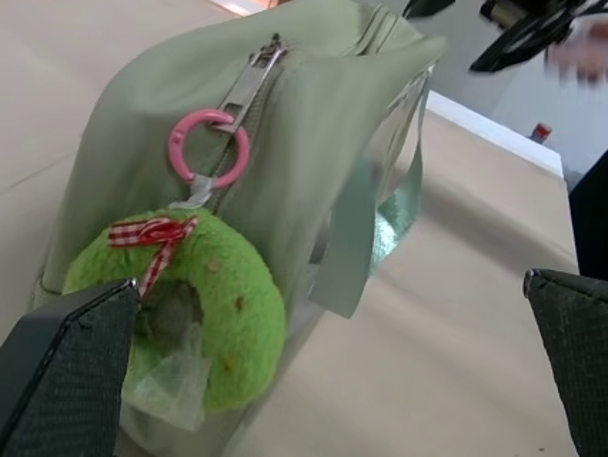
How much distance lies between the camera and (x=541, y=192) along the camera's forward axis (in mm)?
636

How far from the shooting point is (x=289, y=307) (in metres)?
0.166

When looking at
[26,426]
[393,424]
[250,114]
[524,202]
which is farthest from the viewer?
[524,202]

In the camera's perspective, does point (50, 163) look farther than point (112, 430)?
Yes

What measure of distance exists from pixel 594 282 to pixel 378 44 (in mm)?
177

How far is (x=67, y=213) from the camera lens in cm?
16.7

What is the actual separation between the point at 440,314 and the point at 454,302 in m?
0.024

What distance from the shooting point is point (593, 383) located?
0.264 ft

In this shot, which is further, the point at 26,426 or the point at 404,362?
the point at 404,362

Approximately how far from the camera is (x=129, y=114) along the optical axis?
0.166 metres

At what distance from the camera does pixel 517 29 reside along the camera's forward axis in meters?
0.352

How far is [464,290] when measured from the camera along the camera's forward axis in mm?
409

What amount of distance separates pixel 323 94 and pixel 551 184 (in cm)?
56.5

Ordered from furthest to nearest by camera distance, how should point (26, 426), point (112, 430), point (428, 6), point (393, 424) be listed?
point (428, 6) > point (393, 424) > point (112, 430) > point (26, 426)

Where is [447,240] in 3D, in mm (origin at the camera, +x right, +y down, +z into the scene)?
(117, 10, 460)

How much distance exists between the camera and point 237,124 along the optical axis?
167mm

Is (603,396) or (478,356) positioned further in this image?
(478,356)

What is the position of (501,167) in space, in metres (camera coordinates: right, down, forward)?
(0.225, -0.069, 0.649)

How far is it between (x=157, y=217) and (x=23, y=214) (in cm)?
19.3

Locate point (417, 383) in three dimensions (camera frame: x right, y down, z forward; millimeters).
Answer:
(64, 88, 313)

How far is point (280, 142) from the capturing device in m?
0.168

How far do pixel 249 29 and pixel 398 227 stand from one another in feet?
0.487
